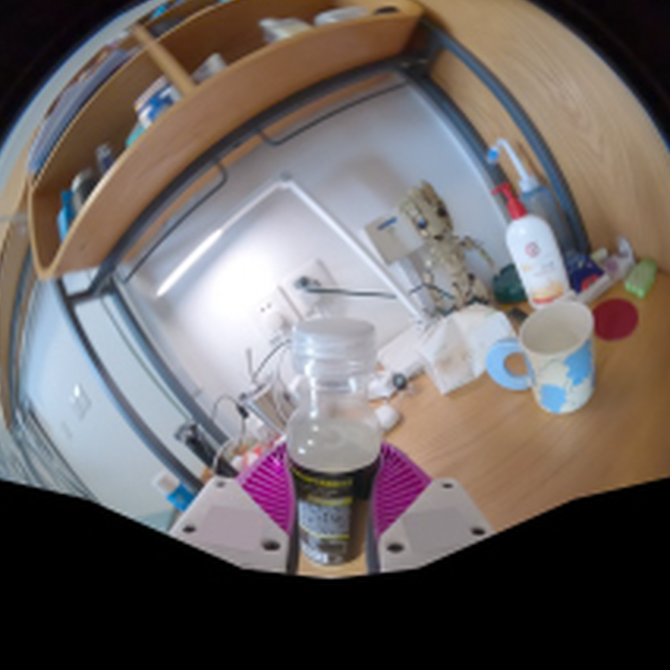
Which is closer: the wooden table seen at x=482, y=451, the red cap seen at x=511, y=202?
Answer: The wooden table
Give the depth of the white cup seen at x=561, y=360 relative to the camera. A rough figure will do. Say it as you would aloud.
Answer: One hundred sixty-four millimetres
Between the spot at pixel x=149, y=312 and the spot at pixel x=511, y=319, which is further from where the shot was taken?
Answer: The spot at pixel x=149, y=312
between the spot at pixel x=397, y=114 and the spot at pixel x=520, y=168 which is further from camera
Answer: The spot at pixel x=397, y=114
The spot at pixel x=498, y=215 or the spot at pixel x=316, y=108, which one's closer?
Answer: The spot at pixel x=316, y=108
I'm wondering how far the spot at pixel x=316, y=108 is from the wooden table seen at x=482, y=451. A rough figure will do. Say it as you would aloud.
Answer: Six hundred twenty-six millimetres
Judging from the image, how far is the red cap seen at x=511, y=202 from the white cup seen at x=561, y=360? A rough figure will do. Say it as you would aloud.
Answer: Two hundred thirty-six millimetres
